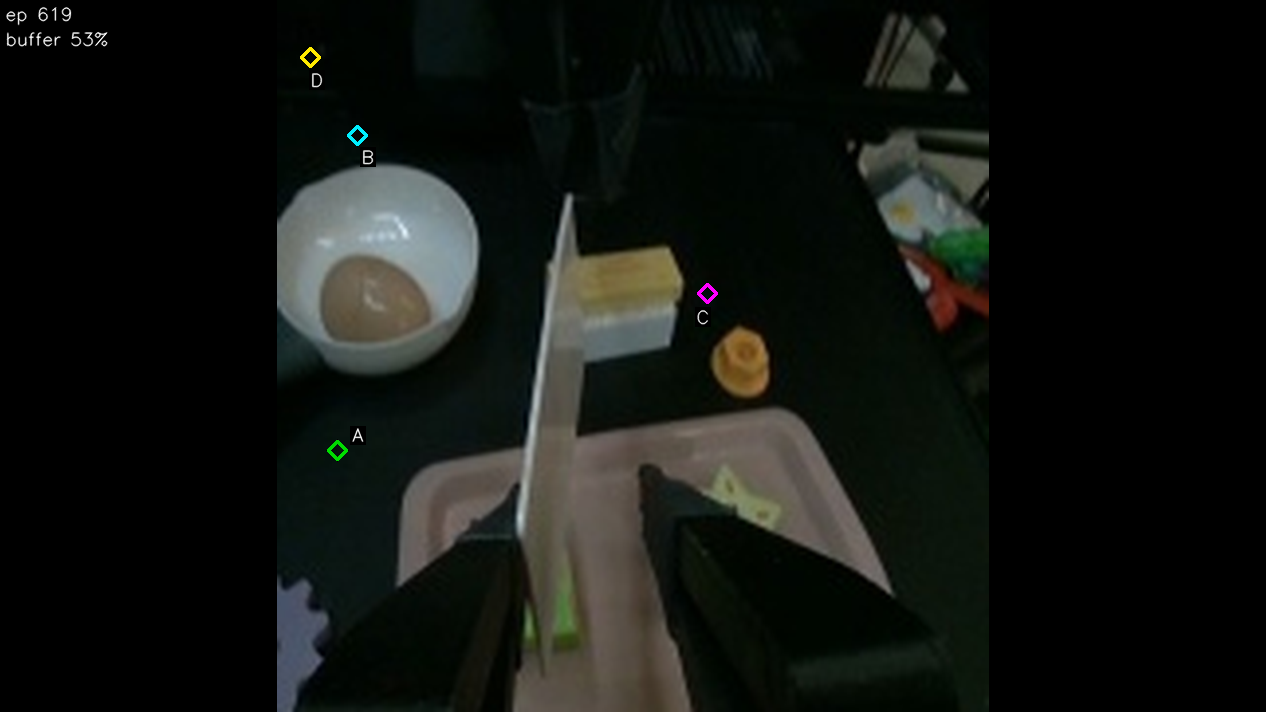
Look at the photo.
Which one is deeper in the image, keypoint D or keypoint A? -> Keypoint D.
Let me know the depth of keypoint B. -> Around 441 millimeters.
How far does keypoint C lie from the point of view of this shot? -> Around 408 millimeters.
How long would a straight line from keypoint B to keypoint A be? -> Around 213 millimeters.
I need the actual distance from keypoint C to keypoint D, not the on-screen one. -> Around 335 millimeters.
